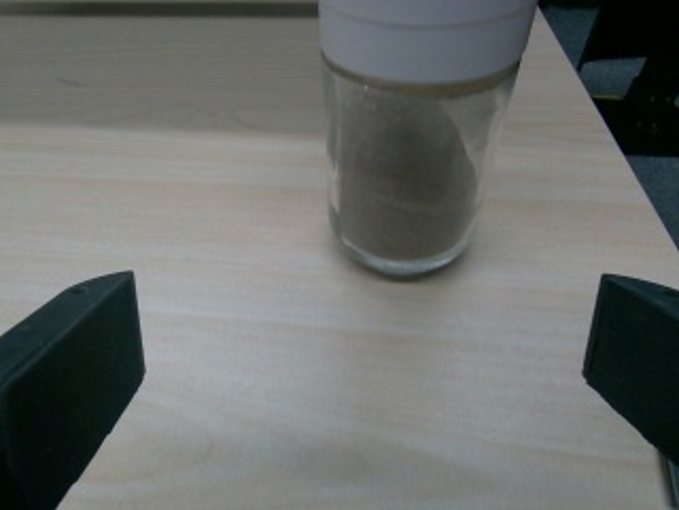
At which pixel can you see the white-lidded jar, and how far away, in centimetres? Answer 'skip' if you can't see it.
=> (421, 128), 12 centimetres
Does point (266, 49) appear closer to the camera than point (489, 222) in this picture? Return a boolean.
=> false
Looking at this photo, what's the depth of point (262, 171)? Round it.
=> roughly 21 centimetres
